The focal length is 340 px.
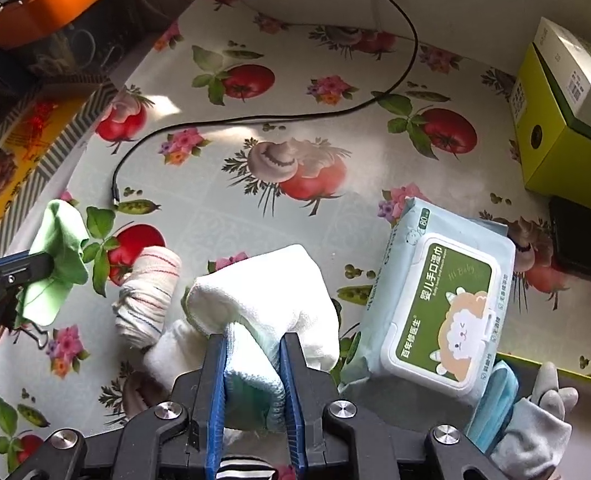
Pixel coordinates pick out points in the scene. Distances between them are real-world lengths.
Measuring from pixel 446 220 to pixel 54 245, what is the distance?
0.28m

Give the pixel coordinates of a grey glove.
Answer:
(534, 428)

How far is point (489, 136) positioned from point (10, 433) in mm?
631

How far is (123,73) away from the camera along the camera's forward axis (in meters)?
0.46

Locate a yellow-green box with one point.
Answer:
[580,167]

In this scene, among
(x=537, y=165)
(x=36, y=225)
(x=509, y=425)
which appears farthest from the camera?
(x=36, y=225)

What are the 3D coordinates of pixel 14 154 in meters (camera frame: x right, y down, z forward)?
(-0.462, -0.152, 0.414)

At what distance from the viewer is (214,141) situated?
1.170 feet

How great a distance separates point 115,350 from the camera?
26.6cm

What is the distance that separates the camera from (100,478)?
2.12 inches

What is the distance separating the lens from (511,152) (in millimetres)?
321

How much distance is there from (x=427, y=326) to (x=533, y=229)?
194mm

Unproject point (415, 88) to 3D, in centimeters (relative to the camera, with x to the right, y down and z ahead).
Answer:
(15.0, -18.3, 36.9)

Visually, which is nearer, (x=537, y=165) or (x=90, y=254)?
(x=537, y=165)

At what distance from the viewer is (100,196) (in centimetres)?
34.1

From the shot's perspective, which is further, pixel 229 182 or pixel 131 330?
pixel 229 182

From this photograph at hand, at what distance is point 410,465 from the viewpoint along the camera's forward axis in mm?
65

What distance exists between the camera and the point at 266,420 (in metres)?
0.10

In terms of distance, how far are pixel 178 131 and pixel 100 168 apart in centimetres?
10.4
